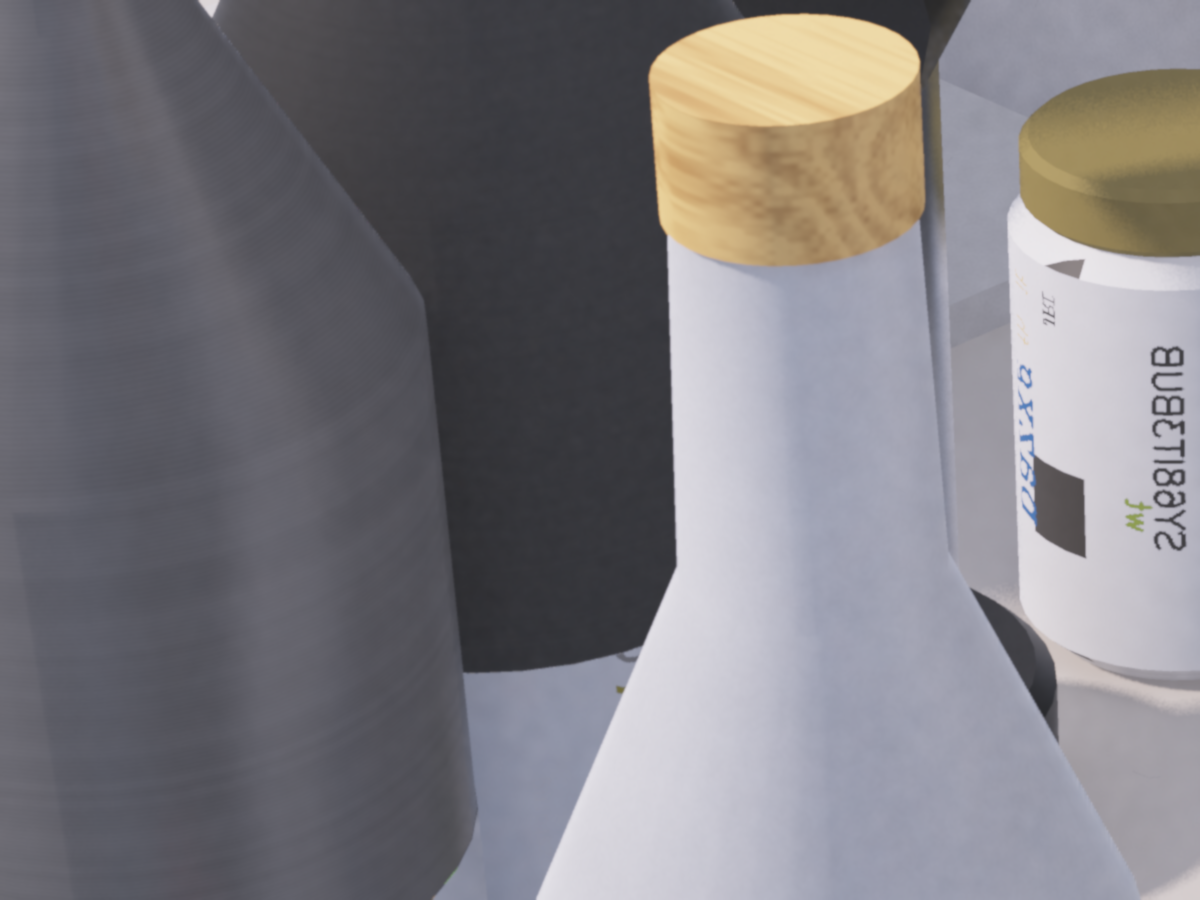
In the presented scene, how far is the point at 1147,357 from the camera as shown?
35.44 inches

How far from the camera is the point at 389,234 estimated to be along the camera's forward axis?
25.00 inches

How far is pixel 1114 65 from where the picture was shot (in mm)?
1130

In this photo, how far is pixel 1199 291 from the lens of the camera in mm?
892

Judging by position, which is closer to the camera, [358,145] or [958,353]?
[358,145]

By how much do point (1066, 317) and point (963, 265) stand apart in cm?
18.9

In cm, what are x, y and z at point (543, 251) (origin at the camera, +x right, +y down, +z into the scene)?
(-0.8, -2.8, 63.6)

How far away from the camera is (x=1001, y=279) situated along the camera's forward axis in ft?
3.56

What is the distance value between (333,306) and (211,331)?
2.0 centimetres

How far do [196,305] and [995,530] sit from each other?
461mm

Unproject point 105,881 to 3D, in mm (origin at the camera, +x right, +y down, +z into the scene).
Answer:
(-65, 57, 589)

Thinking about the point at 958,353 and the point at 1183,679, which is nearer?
the point at 1183,679

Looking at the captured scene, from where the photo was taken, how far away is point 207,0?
1307 millimetres

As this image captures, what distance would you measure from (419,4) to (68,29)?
8.2 centimetres

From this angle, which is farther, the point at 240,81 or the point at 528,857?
the point at 528,857

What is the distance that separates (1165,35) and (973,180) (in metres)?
0.06

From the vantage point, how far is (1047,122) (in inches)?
36.14

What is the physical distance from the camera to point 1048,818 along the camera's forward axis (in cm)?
53.0

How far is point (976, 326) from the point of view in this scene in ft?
3.56

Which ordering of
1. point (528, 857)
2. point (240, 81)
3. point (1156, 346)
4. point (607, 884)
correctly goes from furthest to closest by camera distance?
point (1156, 346), point (528, 857), point (240, 81), point (607, 884)

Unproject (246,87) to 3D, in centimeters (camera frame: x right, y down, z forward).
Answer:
(-4.6, -4.7, 58.0)

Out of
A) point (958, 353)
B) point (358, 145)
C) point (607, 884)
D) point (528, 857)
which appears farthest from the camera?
point (958, 353)

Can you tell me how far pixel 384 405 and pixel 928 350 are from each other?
9.7 cm
